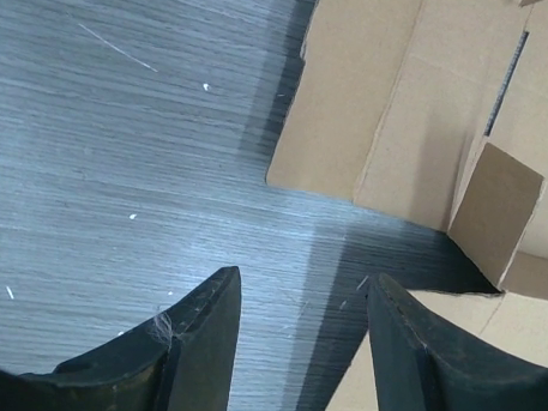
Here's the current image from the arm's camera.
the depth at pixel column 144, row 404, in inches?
2.6 in

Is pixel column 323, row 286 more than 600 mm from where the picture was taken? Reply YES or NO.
NO

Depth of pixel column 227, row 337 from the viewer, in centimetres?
12.7 cm

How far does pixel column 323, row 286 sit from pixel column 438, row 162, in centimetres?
9.6 cm

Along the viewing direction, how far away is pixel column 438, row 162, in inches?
10.3 in

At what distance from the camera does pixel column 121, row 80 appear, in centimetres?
22.2 cm

